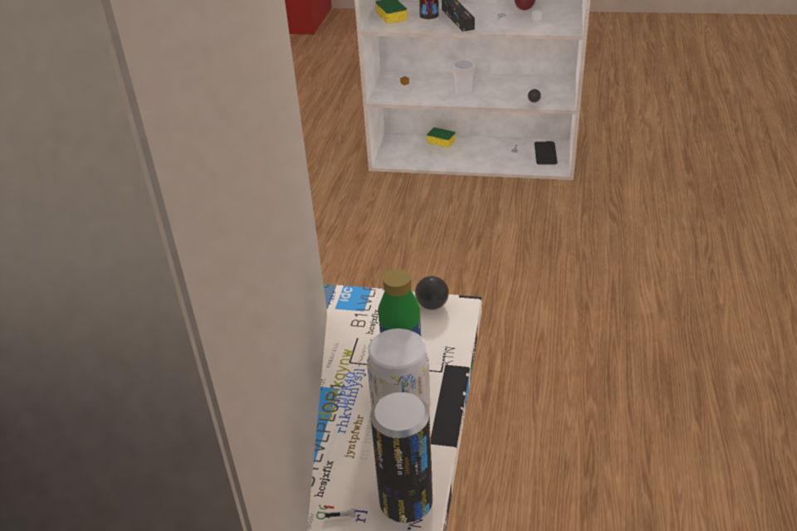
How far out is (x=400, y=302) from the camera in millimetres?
878

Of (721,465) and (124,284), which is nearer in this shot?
(124,284)

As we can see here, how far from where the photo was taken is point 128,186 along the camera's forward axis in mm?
379

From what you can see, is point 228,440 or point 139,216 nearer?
point 139,216

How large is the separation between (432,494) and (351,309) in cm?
31.4

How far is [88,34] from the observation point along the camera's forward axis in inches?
13.15

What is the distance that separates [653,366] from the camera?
6.839 ft

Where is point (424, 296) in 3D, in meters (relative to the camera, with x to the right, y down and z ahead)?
(0.032, 0.038, 1.021)

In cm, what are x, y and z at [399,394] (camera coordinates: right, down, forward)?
(0.1, 11.8, 75.4)

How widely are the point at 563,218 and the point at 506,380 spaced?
28.86 inches

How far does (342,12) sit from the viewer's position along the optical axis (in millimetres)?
4071

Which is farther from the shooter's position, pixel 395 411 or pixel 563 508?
pixel 563 508

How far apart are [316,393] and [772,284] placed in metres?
1.80

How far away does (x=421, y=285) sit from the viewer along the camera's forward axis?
1.02 meters

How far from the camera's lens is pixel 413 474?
75.4 centimetres

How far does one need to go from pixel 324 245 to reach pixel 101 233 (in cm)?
216.5

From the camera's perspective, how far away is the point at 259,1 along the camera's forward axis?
0.67 metres
